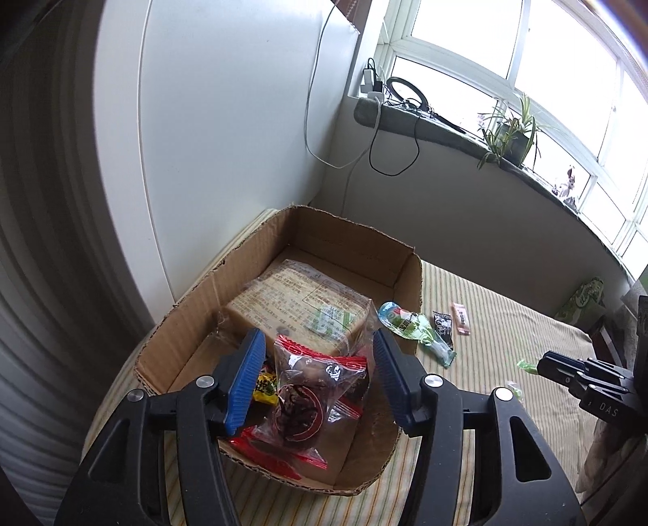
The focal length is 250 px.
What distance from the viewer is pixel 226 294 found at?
22.0 centimetres

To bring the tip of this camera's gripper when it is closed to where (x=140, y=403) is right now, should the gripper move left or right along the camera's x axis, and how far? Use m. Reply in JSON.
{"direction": "left", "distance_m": 0.058}

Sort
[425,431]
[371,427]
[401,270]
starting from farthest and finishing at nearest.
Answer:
[401,270], [371,427], [425,431]

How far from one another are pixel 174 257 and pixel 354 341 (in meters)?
0.188

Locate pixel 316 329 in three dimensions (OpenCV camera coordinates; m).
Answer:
(-0.003, 0.045, 0.182)

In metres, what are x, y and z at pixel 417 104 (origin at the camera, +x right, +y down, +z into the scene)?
(0.499, -0.839, 0.992)

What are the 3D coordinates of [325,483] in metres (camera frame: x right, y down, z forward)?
(0.004, 0.160, 0.135)

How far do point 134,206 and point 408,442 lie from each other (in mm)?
291

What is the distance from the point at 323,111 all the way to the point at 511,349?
584 mm

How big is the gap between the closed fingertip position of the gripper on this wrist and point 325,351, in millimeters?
45

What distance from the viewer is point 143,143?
0.418ft

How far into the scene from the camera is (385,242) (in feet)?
0.934

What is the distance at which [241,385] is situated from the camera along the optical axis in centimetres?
7.9

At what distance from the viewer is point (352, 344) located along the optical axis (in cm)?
18.1

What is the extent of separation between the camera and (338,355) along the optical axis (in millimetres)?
171

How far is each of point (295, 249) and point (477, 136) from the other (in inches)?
52.62

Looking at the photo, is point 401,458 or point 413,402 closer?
point 413,402

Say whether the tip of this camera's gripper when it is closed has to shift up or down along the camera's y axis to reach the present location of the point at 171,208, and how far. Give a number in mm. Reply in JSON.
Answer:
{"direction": "up", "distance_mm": 90}

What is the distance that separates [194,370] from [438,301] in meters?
0.303

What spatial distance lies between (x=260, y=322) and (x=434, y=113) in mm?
1290

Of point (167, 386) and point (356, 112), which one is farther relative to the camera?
point (356, 112)

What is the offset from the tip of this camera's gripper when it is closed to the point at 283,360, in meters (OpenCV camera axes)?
(-0.020, 0.018, 0.005)

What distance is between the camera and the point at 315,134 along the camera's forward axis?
1.624 feet

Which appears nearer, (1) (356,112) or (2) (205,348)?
(2) (205,348)

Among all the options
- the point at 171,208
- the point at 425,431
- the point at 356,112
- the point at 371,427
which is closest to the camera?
the point at 425,431

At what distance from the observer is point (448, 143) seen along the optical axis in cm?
55.4

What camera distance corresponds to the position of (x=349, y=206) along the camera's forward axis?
754 mm
